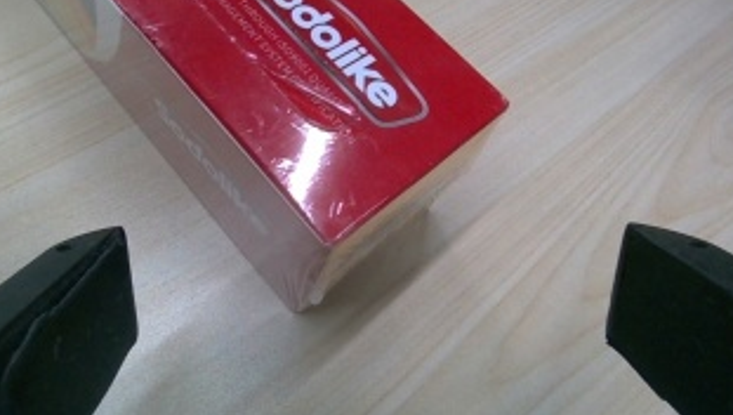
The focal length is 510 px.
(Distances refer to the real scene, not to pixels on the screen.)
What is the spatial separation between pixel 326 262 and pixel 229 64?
0.141 feet

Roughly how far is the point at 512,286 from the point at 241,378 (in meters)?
0.081

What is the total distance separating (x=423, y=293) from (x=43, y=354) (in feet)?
0.332

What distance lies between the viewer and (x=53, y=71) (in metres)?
0.145

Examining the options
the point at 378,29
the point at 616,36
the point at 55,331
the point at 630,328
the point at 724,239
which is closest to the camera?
the point at 55,331

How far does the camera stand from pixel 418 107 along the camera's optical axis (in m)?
0.106

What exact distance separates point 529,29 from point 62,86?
16.7 cm

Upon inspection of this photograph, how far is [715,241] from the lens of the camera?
0.181 m

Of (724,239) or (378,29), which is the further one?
(724,239)

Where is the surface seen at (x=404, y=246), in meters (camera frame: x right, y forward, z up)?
(0.010, 0.150, -0.011)

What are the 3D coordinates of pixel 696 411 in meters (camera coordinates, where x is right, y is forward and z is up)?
(0.048, 0.078, -0.030)

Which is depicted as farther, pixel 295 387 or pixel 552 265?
pixel 552 265

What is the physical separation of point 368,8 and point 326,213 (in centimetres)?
5.2

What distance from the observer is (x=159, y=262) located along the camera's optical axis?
0.130 meters

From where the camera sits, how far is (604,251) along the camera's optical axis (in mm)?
167

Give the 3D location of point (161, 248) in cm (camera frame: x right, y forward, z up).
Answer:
(-5.4, 13.1, -1.1)

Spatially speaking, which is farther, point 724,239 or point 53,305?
point 724,239

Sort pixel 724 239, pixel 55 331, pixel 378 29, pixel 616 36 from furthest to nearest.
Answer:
pixel 616 36, pixel 724 239, pixel 378 29, pixel 55 331

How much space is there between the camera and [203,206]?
0.455 ft

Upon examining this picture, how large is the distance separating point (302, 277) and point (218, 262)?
0.037m

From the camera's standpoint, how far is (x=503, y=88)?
0.610ft

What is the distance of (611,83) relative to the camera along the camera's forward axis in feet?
0.661

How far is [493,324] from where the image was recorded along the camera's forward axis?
0.146m
